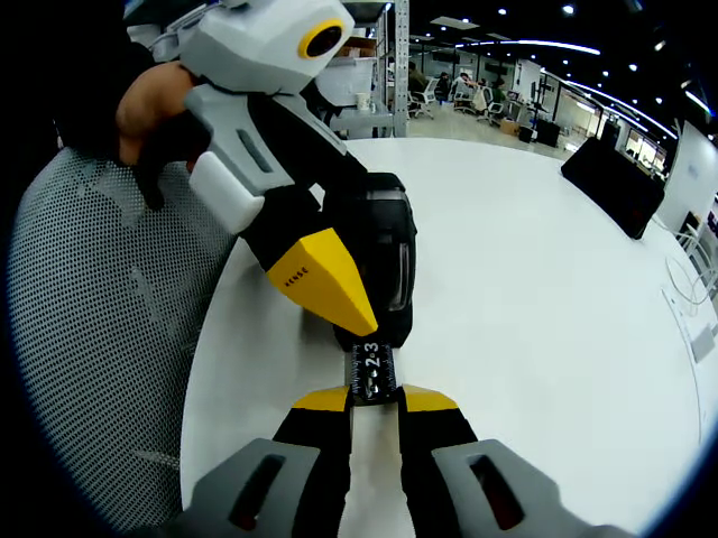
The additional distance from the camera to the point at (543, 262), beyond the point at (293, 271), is 9.3 cm.
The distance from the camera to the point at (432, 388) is 12.0 cm.
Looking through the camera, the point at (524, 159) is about 37.3 cm away.
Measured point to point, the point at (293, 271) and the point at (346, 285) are 2.1 cm apart.
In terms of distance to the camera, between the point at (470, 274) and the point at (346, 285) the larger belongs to the point at (470, 274).
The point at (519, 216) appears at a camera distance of 22.9 cm.
